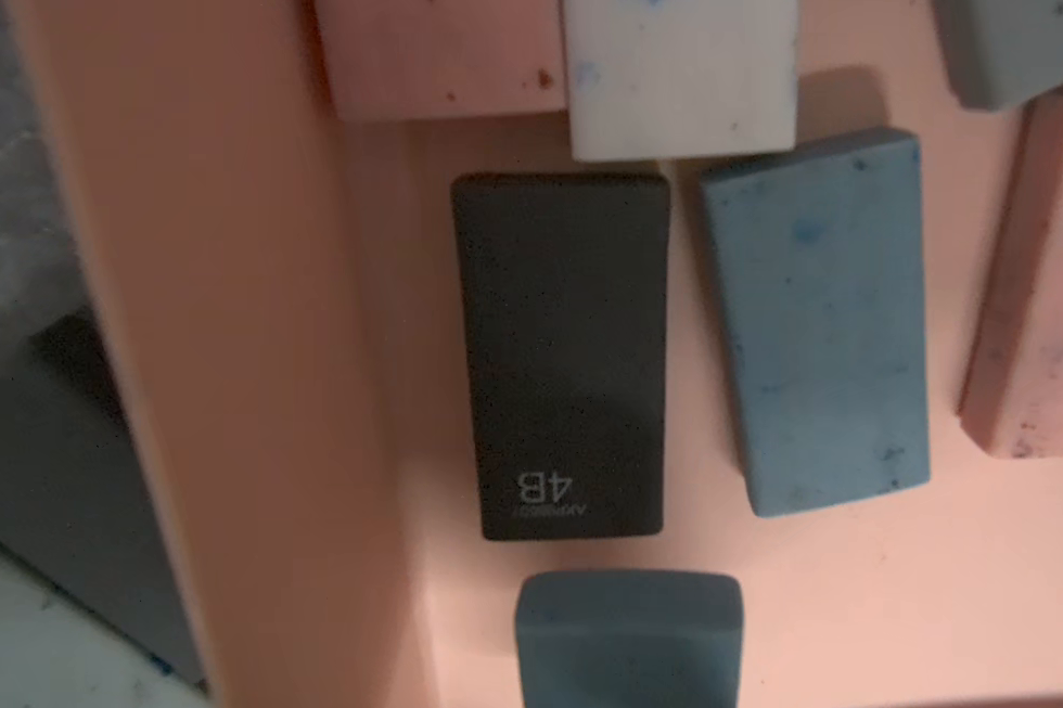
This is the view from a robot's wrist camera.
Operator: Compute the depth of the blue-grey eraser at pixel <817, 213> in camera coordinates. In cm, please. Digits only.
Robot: 8
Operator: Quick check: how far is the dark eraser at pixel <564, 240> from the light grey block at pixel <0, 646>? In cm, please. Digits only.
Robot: 9
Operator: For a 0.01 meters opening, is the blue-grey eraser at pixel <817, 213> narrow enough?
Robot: no
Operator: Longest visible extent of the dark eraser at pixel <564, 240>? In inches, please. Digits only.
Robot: 2
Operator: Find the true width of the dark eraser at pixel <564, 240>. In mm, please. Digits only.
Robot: 24
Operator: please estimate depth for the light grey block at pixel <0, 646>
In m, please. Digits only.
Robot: 0.10
